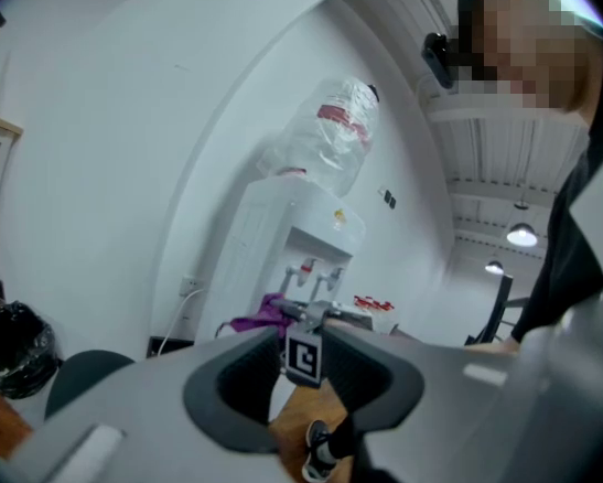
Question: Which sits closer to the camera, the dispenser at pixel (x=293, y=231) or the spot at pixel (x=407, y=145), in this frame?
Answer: The dispenser at pixel (x=293, y=231)

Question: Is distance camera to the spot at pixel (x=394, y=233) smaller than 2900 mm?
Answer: Yes

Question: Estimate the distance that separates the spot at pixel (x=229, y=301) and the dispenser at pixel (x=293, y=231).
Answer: About 223 mm

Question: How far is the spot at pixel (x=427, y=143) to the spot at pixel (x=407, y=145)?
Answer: About 633 mm

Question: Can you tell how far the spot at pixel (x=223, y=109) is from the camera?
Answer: About 516 mm

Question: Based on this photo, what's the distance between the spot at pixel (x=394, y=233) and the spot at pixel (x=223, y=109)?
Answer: About 1561 mm

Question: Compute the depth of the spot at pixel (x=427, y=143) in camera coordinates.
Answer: About 1647 mm

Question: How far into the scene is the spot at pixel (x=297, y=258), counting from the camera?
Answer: About 377 mm

